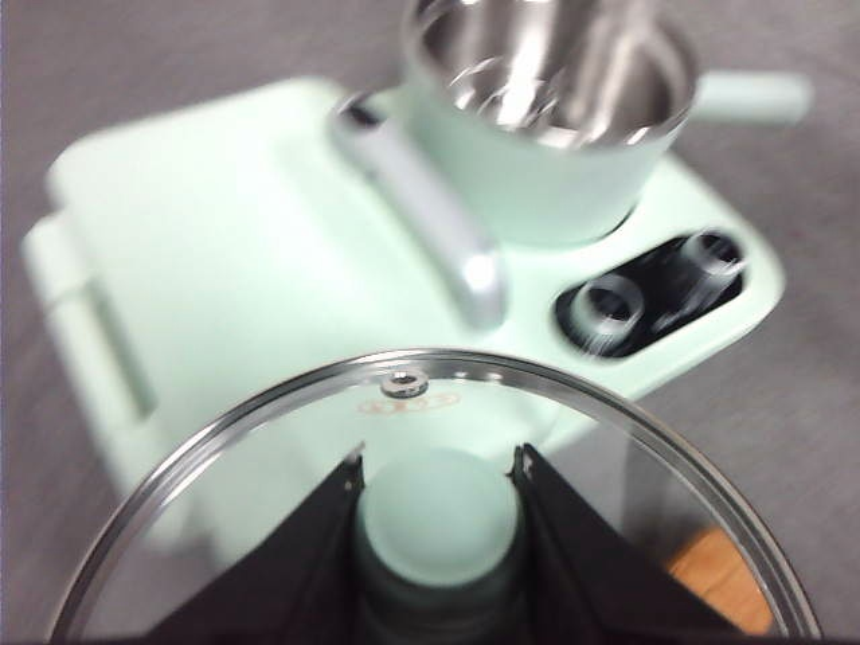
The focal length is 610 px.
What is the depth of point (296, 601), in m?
0.073
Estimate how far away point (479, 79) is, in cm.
38.6
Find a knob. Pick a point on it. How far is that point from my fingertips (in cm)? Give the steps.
Where the fingertips would meet: pixel (440, 446), depth ≈ 13.3 cm
Knob: pixel (608, 308), depth ≈ 31.8 cm
Ahead = object depth − fingertip depth = 31.8 − 13.3 = 18.5 cm
Right of the fingertips ≈ 8.7 cm
Down from the fingertips ≈ -3.5 cm
Distance = √(ahead² + right² + down²) = √(18.5² + 8.7² + (-3.5)²) = 20.7 cm
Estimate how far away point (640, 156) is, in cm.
30.7
